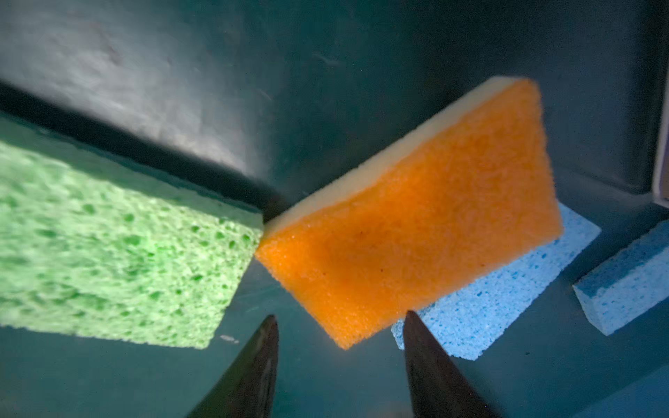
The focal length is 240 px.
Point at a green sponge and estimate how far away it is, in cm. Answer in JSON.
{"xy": [108, 253], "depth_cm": 8.2}
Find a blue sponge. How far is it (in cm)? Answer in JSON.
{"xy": [507, 289], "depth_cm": 15.0}
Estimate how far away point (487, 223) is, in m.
0.097
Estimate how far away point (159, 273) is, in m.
0.090
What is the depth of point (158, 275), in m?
0.090
